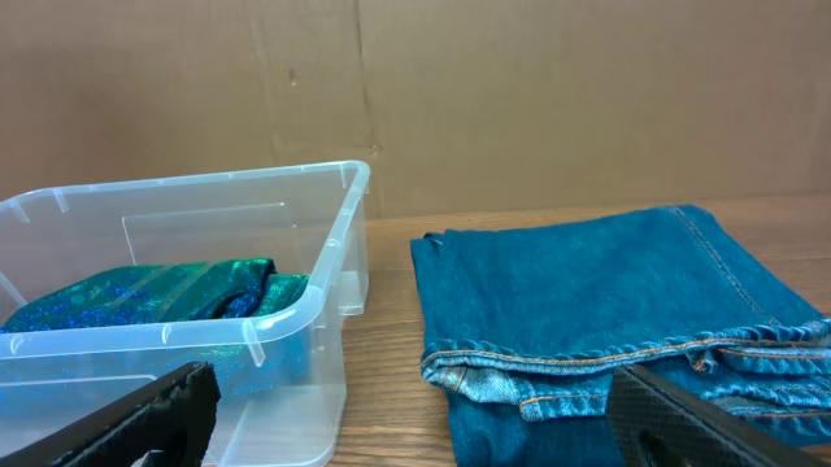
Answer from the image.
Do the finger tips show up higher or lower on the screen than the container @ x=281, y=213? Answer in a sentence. In the shot, the finger tips appear lower than the container @ x=281, y=213.
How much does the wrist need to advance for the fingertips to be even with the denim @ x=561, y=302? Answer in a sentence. The denim @ x=561, y=302 is 211 millimeters ahead.
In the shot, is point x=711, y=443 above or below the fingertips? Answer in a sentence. Point x=711, y=443 appears below the fingertips in the shot.
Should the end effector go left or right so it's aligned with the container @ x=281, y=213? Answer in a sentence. It's left for the container.
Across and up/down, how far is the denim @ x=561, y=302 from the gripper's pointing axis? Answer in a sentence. In gripper coordinates, pointing the fingers straight at the denim @ x=561, y=302 calls for a shift of 118 millimeters to the right and 120 millimeters down.
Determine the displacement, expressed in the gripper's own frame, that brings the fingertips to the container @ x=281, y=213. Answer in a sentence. The gripper should go 146 millimeters to the left, 103 millimeters down and 357 millimeters forward.
